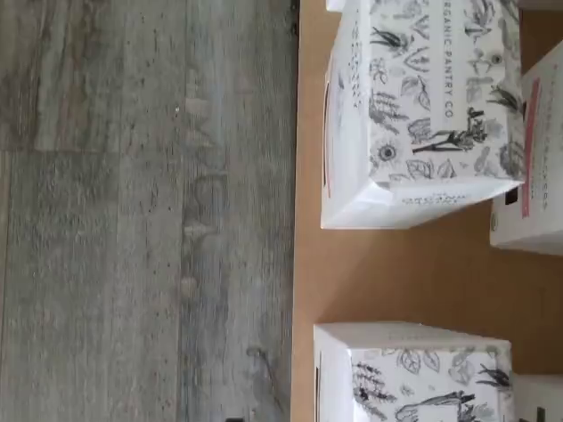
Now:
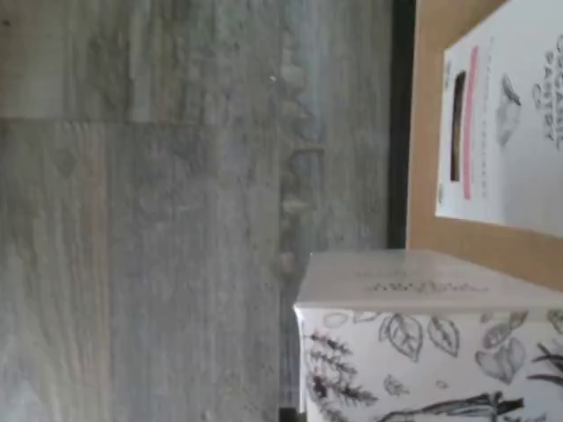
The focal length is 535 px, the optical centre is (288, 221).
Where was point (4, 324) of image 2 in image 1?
out of view
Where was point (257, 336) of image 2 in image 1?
[153, 367]
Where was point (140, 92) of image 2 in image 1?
[47, 122]
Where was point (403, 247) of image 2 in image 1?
hidden
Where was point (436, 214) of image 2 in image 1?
[320, 224]
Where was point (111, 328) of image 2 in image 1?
[1, 357]
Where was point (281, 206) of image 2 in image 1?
[183, 231]
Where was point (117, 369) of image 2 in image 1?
[3, 401]
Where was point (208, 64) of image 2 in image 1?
[114, 97]
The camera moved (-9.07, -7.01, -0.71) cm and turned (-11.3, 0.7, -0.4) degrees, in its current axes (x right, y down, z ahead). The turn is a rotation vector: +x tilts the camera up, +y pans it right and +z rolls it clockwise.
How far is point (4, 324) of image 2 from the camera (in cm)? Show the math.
In image 1: out of view, so can't triangulate
Depth by eye: about 45.1 cm
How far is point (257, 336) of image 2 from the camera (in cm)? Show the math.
In image 1: (153, 367)
Lens distortion: small
Corrected for the turn = (153, 367) rotated by (11.3, -0.7, 0.4) degrees = (150, 257)
Disparity in x = 150 - 257 = -107 px
Pixels from centre = 150 - 288 = -138 px
Depth = (focal length * move right - pixels from centre * move ahead) / disparity = (535 * (-9.07) - (-138) * (-0.71)) / (-107) = (-4852.45 - 97.98) / (-107) = -4950.43 / (-107) = 46.3 cm
